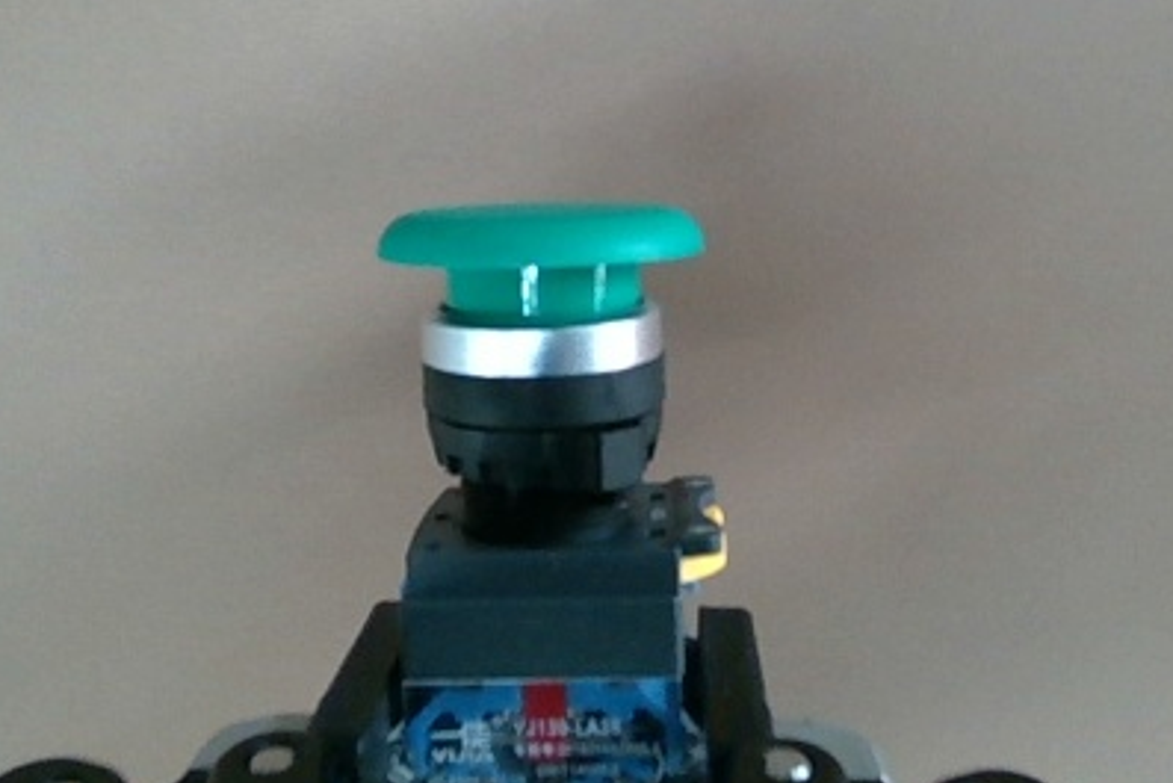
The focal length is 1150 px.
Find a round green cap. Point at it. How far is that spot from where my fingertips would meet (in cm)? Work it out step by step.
Where the fingertips would meet: pixel (567, 678), depth ≈ 16.4 cm
Round green cap: pixel (527, 264), depth ≈ 13.1 cm
Forward = object depth - fingertip depth = 13.1 - 16.4 = -3.3 cm
Right of the fingertips ≈ -0.2 cm
Down from the fingertips ≈ -5.9 cm
Total distance = sqrt(forward^2 + right^2 + down^2) = sqrt((-3.3)^2 + (-0.2)^2 + (-5.9)^2) = 6.8 cm
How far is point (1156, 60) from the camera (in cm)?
33.0
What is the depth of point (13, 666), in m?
0.39
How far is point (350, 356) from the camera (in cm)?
35.6
